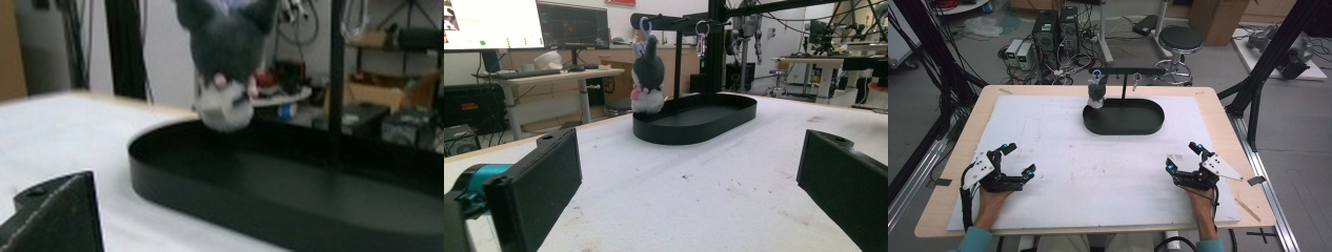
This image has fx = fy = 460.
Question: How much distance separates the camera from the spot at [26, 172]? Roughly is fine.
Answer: 42 centimetres

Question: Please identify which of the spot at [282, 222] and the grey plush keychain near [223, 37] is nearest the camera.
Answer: The spot at [282, 222]

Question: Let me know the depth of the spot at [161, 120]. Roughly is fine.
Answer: 59 centimetres

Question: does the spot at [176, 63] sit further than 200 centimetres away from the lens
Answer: Yep

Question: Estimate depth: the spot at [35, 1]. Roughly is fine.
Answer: 227 centimetres

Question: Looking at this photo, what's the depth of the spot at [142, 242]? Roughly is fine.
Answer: 30 centimetres

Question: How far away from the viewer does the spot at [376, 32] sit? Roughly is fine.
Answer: 322 centimetres

